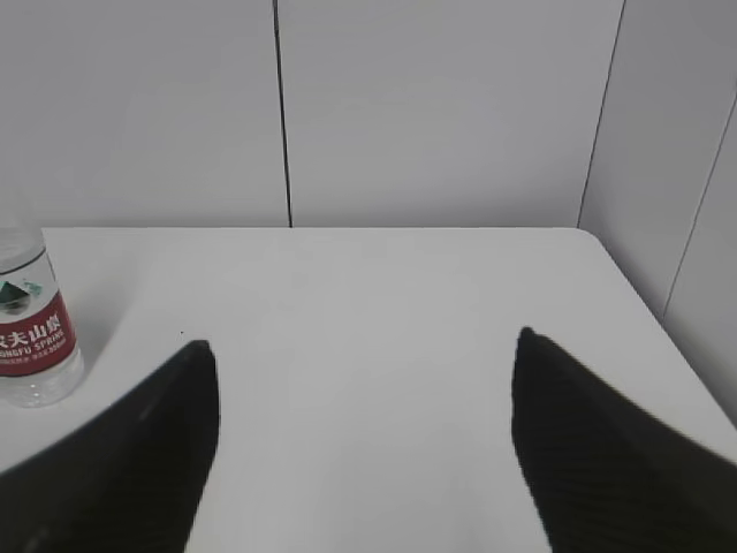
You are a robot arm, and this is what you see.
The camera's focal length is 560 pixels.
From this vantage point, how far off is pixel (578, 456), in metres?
Close to 0.089 metres.

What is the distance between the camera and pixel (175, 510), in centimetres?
The depth is 9.6 centimetres.

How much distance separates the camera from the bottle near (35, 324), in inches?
The camera is 16.3 inches from the bottle near (35, 324).

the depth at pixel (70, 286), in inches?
I'd say 23.3 inches.

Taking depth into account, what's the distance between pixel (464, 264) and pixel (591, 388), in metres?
It comes to 0.548 metres.

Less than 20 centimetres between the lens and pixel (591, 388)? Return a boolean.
True

